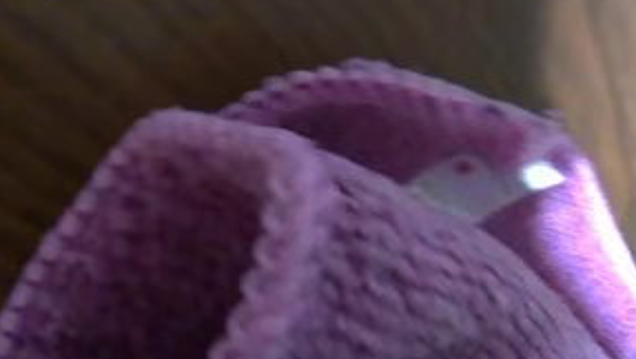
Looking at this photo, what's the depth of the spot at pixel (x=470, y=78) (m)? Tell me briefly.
Looks like 0.114 meters.
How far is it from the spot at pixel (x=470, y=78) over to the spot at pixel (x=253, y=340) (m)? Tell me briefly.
Best guess: 0.060 meters.
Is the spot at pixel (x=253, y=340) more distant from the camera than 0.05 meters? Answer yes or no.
yes
